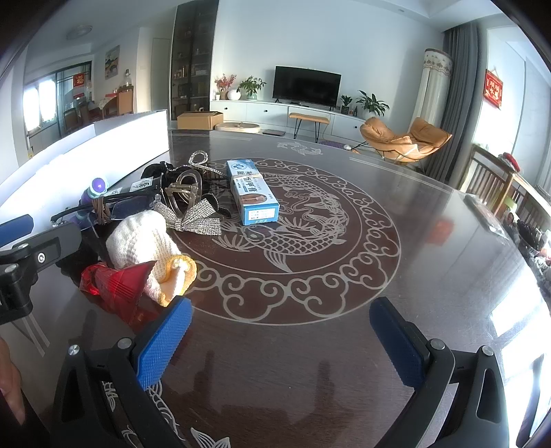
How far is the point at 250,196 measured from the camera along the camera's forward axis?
0.247 m

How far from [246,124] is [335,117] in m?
1.304

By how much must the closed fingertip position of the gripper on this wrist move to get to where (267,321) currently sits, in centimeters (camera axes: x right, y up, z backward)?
(-1.0, -3.0, -2.6)

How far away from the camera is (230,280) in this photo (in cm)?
18.2

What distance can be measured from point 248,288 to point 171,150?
432mm

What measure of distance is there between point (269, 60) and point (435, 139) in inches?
99.82

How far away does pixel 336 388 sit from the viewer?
0.116m

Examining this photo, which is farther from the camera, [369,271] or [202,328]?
[369,271]

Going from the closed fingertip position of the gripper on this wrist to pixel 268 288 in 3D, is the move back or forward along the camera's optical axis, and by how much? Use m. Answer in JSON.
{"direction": "forward", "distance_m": 0.051}

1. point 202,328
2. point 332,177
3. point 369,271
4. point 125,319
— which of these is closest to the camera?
point 125,319

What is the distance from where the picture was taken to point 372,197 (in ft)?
1.109

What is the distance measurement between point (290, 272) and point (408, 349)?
140 millimetres

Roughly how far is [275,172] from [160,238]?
246mm

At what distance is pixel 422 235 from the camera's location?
271 mm

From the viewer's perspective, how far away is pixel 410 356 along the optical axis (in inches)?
2.36

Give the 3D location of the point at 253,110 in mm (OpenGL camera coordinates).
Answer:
(-380, 1859, -2735)

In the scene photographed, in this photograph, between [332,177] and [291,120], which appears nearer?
[332,177]

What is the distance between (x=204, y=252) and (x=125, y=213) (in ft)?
0.348

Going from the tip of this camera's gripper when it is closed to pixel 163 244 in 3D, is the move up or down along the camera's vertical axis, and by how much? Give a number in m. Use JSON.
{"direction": "up", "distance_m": 0.029}

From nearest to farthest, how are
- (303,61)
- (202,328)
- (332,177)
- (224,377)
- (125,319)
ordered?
(125,319) < (224,377) < (202,328) < (332,177) < (303,61)

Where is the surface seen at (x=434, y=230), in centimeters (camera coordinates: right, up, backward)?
(26.4, 1.0, -28.8)

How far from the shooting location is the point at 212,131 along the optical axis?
58.6 centimetres

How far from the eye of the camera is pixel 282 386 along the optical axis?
0.117 m

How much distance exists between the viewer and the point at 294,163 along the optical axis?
1.353 ft

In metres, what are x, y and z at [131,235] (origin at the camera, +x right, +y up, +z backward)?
(-0.132, 0.001, -0.155)

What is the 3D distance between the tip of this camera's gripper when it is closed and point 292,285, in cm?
5.8

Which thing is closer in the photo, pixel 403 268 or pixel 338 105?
pixel 403 268
